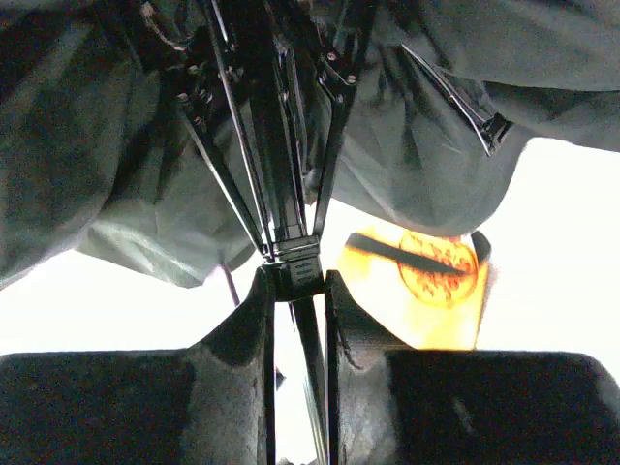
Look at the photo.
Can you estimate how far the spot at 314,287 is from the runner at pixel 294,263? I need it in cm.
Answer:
1.0 cm.
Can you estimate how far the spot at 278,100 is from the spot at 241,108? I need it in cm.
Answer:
1.2 cm.
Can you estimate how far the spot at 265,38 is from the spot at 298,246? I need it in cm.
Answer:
6.5 cm.
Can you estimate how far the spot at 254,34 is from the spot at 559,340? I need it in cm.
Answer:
56.5 cm.
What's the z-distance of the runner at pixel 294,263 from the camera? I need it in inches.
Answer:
4.9 in.
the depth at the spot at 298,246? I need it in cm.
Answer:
12.6 cm.
